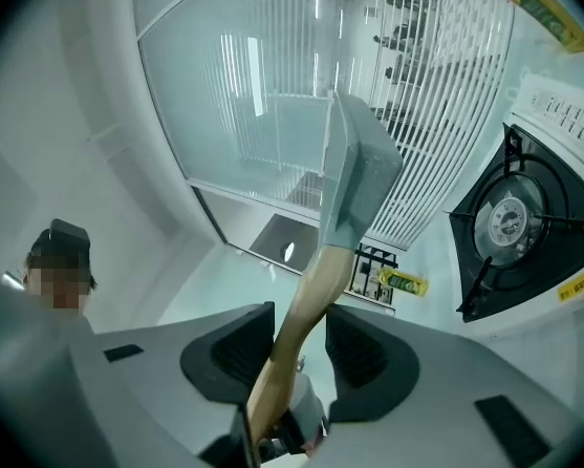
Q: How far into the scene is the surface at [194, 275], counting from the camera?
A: Close to 67.7 inches.
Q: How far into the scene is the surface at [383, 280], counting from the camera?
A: Close to 15.7 inches.
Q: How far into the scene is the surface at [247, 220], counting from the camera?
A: Close to 85.5 inches.
